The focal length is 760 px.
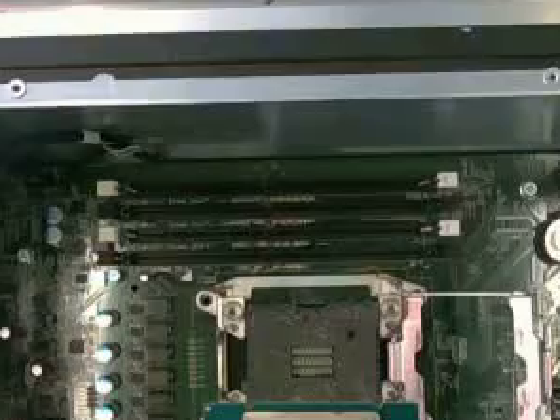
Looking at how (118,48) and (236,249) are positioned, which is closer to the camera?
(118,48)

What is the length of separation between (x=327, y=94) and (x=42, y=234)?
0.193 m

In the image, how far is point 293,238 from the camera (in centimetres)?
33.8

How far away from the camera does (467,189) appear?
34.2 cm

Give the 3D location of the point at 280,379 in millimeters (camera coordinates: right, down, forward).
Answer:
(0, 74, 331)

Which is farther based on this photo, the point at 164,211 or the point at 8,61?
the point at 164,211

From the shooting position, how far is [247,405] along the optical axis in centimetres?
16.2

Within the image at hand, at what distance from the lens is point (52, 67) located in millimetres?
195

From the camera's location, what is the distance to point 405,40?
0.638 feet

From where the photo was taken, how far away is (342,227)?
0.338m

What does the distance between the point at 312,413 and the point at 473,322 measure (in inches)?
7.45

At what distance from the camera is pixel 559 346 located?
33.5cm

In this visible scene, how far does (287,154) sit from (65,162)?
10.0cm

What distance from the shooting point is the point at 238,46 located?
19.5cm

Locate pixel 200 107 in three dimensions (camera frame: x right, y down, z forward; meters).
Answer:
(-0.021, -0.027, 0.198)

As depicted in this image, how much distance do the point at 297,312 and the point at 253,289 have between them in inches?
0.86
